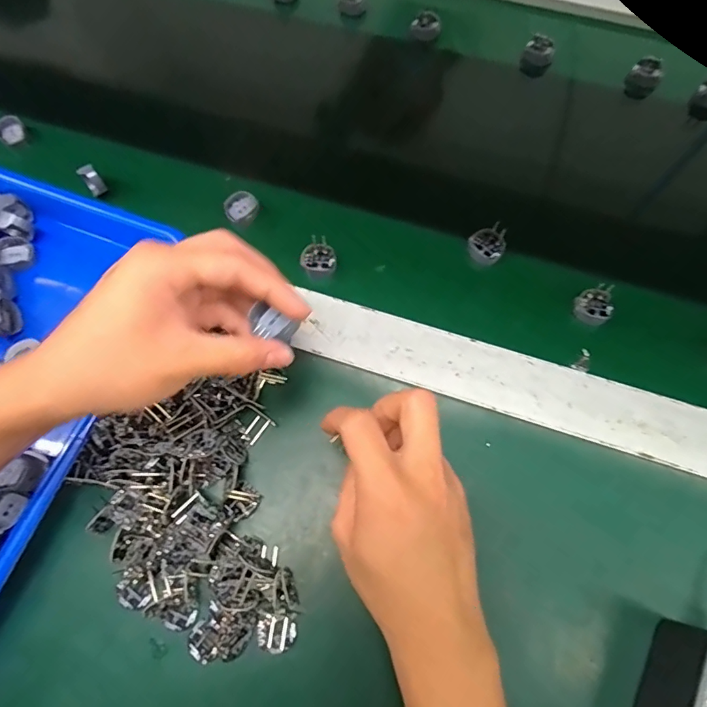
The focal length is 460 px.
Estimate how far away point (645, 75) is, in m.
0.451
